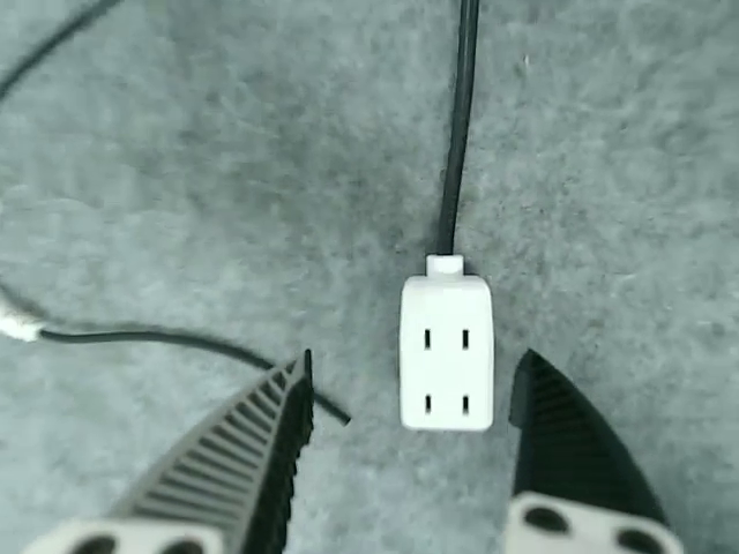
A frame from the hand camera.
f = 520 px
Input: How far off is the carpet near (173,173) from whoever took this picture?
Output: 0.182 metres.
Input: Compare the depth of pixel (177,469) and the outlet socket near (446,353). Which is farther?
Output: The outlet socket near (446,353).
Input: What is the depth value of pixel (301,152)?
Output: 0.173 metres.
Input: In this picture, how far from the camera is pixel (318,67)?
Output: 0.163 metres.
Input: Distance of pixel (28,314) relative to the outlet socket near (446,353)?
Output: 0.171 metres.
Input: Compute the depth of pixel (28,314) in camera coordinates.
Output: 0.213 metres.
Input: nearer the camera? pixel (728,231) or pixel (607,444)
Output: Pixel (607,444).
